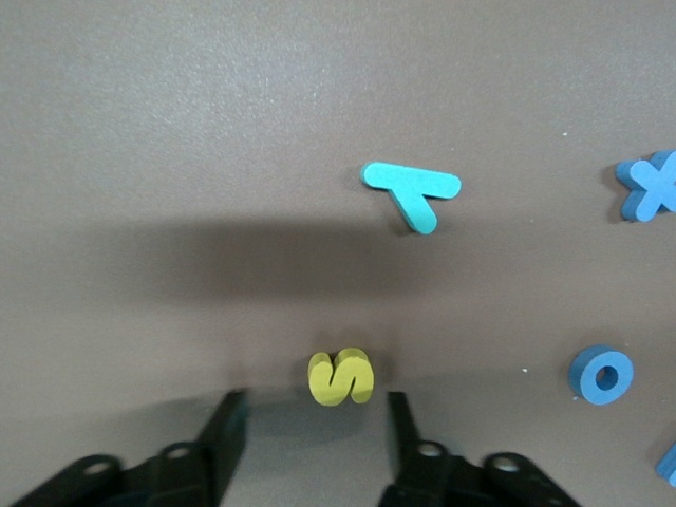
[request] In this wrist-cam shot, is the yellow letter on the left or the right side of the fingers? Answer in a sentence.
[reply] To line up with the yellow letter, the gripper must shift right.
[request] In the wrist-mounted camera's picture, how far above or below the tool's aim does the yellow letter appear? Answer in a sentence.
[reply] Viewed through the wrist-mounted camera, the yellow letter is displaced vertically from the gripper's boresight by 2.0 cm up.
